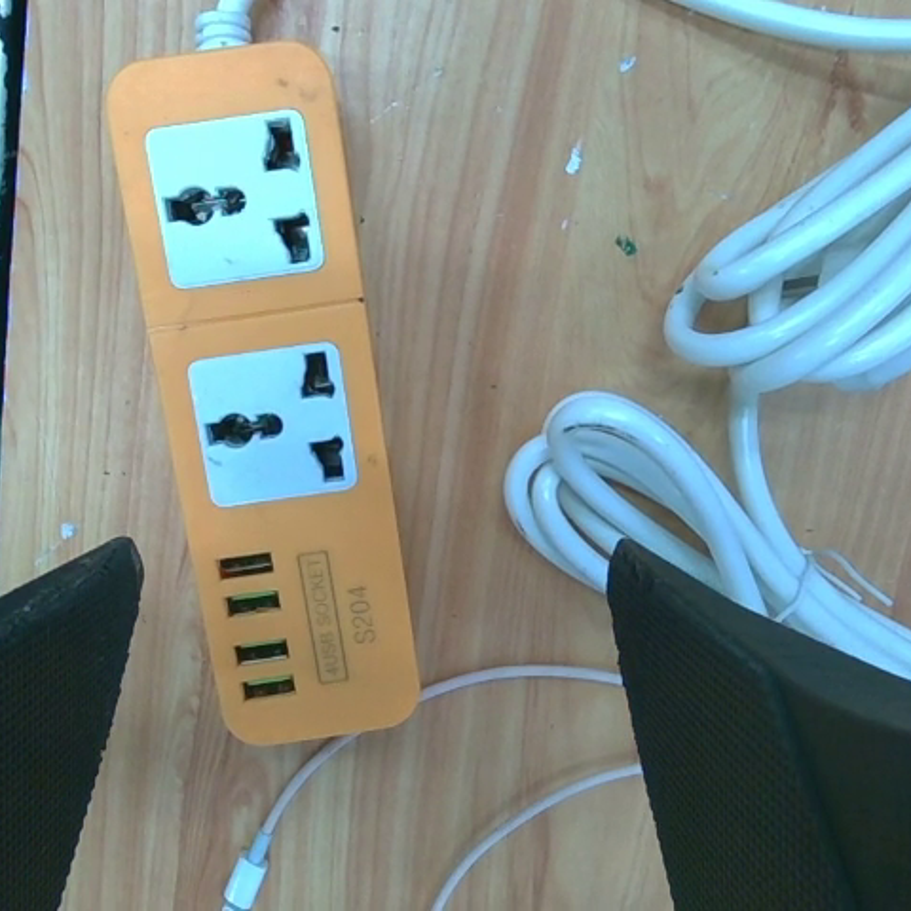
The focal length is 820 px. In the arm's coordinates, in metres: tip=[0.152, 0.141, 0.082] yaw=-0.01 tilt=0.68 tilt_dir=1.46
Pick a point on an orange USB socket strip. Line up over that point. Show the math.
Orange USB socket strip: at (224, 114)
Going straight down, the gripper lands at: (365, 502)
Gap right in the image ~ -0.029 m
Gap up in the image ~ 0.085 m
Image right, in the arm's axes = (cos(yaw), sin(yaw)) = (cos(-0.01), sin(-0.01)) = (1.000, -0.010)
Image up, in the arm's axes = (-sin(yaw), cos(yaw)) = (0.010, 1.000)
Move = gap right * image right + gap up * image up = -0.029 * (1.000, -0.010) + 0.085 * (0.010, 1.000) = (-0.028, 0.085) m
New position = tip + move = (0.152, 0.141) + (-0.028, 0.085) = (0.124, 0.226) m
Length of the move = sqrt((-0.028)**2 + 0.085**2) = 0.089 m
Lined up already (within 0.02 m)? 0.089 >= 0.02, so no
